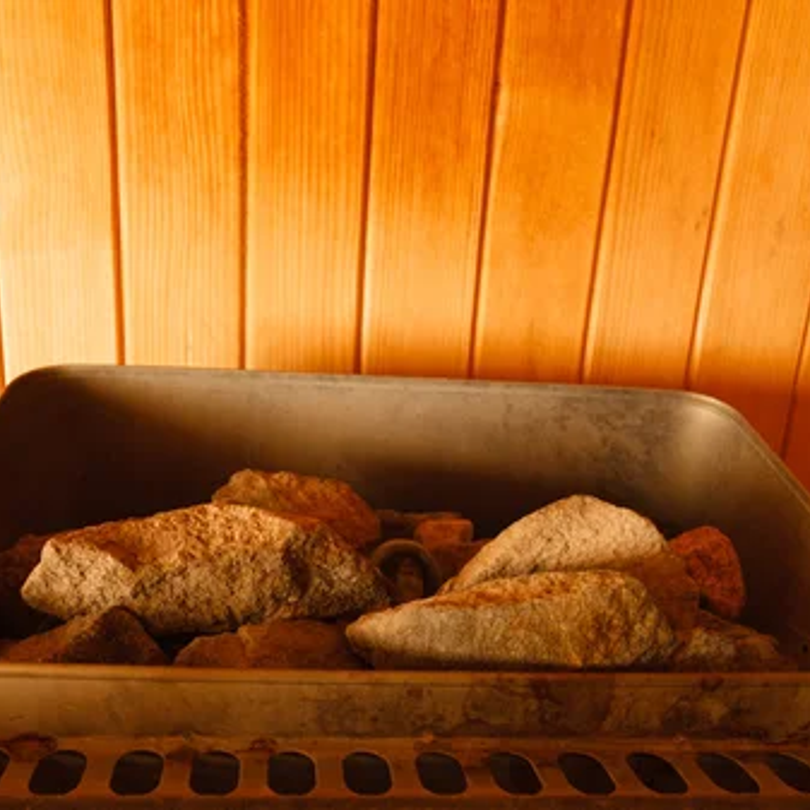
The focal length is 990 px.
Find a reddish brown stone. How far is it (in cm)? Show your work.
Location: (712, 570)
Edge pixels: (693, 529), (739, 616)
Apparent span = √((739 - 693)² + (616 - 529)²) = 98 px
True span ≈ 3.8 cm
Distance = focal length · true span / apparent span = 990 · 3.8 / 98 = 38.4 cm
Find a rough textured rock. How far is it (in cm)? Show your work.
Location: (205, 568)
Edge pixels: (32, 573), (373, 568)
Apparent span = √((373 - 32)² + (573 - 568)²) = 341 px
True span ≈ 11.9 cm
Distance = focal length · true span / apparent span = 990 · 11.9 / 341 = 34.5 cm
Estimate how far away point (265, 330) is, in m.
0.489
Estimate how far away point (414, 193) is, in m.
0.477
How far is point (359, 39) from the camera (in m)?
0.455
